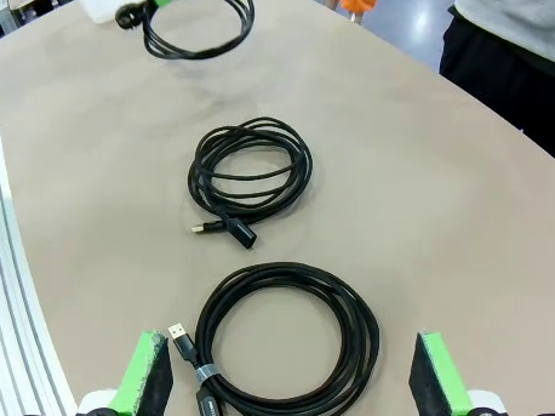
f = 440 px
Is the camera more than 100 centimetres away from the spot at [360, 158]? No.
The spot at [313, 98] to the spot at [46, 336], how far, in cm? About 50 centimetres apart.
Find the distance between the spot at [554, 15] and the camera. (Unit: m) Around 0.53 metres.
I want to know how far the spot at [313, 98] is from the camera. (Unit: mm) I'd say 573 millimetres.
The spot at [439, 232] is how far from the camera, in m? 0.43 metres or so.
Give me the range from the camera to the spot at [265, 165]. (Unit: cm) The spot at [265, 165] sits about 51 centimetres away.
